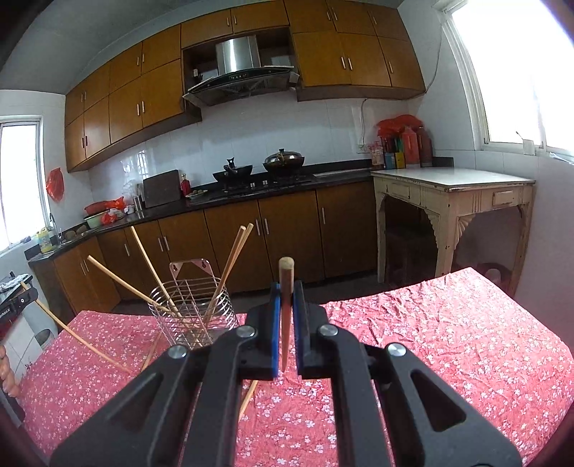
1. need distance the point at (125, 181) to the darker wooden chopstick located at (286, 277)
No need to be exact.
Roughly 98 inches.
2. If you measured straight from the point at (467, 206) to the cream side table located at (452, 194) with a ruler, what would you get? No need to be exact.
My estimate is 4 inches.
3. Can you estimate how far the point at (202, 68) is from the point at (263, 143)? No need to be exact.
It's about 40 inches.
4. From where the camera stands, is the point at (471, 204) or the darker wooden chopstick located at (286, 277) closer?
That would be the darker wooden chopstick located at (286, 277).
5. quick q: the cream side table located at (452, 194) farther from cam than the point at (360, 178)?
no
